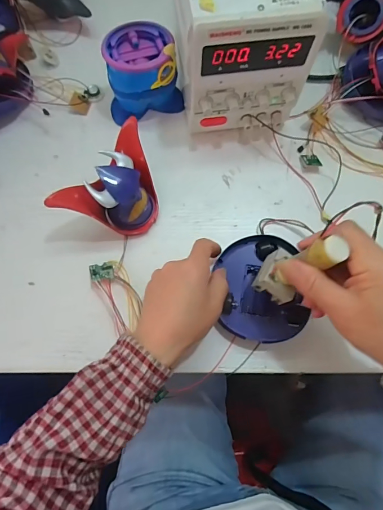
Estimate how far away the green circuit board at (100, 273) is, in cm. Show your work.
Endpoints: (89, 272), (114, 272)
Real size ≈ 2.7 cm
Size in the image = 114 − 89 = 25 px
Focal length ≈ 350 px
Depth = focal length × real size ÷ size in the image = 350 × 2.7 ÷ 25 = 37.8 cm
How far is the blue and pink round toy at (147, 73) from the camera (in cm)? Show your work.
Endpoints: (124, 23), (139, 119)
Real size ≈ 11.8 cm
Size in the image = √((139 − 124)² + (119 − 23)²) = 97 px
Depth = focal length × real size ÷ size in the image = 350 × 11.8 ÷ 97 = 42.6 cm
